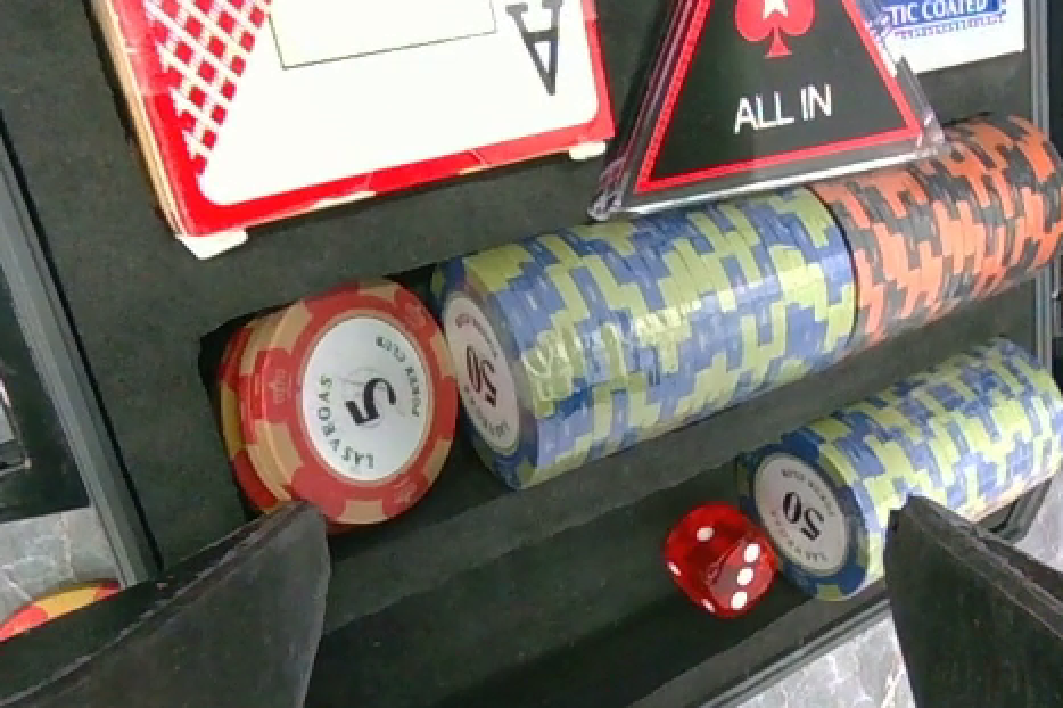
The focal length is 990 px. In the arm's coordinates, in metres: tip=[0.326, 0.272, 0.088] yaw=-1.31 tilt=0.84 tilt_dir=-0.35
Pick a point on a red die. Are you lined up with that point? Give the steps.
Red die: at (722, 561)
Where the gripper would land if lowered straight down: (538, 479)
Gap right in the image ~ 0.048 m
Gap up in the image ~ -0.028 m
Image right, in the arm's axes = (cos(yaw), sin(yaw)) = (cos(-1.31), sin(-1.31)) = (0.258, -0.966)
Image up, in the arm's axes = (-sin(yaw), cos(yaw)) = (0.966, 0.258)
Move = gap right * image right + gap up * image up = 0.048 * (0.258, -0.966) + (-0.028) * (0.966, 0.258) = (-0.015, -0.054) m
Goal = tip + move = (0.326, 0.272) + (-0.015, -0.054) = (0.311, 0.218) m
Distance to move = sqrt((-0.015)**2 + (-0.054)**2) = 0.056 m
Lined up (within 0.02 m)? 0.056 >= 0.02, so no
